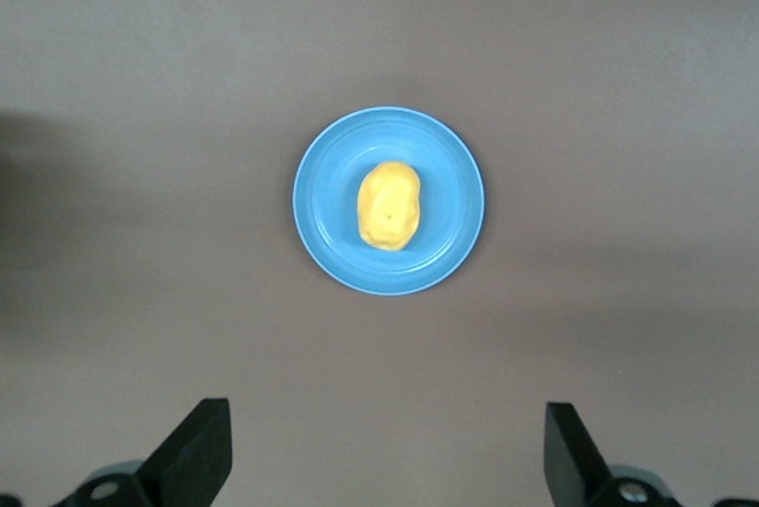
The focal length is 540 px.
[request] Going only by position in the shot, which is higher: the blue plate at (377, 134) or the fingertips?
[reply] the blue plate at (377, 134)
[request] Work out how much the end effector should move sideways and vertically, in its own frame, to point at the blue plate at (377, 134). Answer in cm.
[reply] 3.9 centimetres to the left, 10.1 centimetres up
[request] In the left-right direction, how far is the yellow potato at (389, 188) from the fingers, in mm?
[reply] 24 millimetres to the left
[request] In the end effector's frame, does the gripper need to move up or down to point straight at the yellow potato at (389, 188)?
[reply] up
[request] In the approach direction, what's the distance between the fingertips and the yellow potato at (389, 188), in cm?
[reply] approximately 36.8 centimetres
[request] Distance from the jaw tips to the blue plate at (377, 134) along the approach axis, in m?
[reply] approximately 0.410 metres
